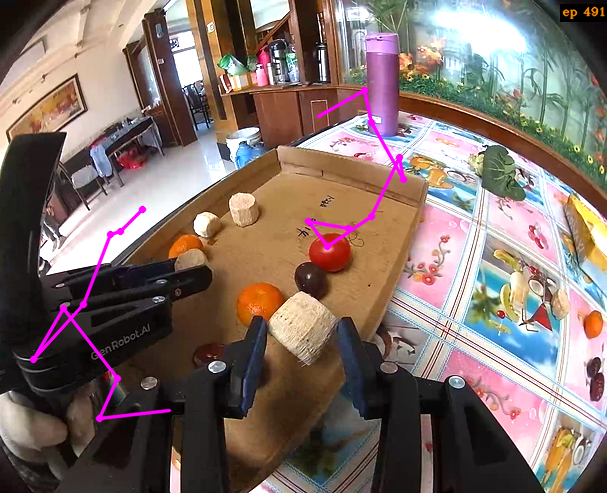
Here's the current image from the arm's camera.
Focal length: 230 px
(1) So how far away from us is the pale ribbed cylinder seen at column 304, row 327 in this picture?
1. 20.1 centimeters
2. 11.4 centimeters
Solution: 2. 11.4 centimeters
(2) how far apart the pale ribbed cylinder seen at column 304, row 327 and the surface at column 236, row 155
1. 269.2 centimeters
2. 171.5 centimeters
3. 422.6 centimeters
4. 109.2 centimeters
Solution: 2. 171.5 centimeters
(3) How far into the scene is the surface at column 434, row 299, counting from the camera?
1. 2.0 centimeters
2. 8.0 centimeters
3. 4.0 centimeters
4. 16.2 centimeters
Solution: 4. 16.2 centimeters
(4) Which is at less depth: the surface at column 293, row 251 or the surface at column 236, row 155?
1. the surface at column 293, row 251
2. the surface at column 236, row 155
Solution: 1. the surface at column 293, row 251
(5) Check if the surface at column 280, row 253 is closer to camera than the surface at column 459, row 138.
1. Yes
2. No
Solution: 1. Yes
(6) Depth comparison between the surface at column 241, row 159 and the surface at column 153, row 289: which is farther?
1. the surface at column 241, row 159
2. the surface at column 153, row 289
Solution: 1. the surface at column 241, row 159
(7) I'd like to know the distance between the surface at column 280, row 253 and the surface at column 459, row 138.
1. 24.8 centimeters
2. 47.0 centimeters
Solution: 2. 47.0 centimeters
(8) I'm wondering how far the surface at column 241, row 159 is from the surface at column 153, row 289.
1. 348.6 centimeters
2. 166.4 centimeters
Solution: 2. 166.4 centimeters
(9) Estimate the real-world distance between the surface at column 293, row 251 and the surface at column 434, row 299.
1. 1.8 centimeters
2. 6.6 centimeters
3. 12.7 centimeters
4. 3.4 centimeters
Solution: 3. 12.7 centimeters
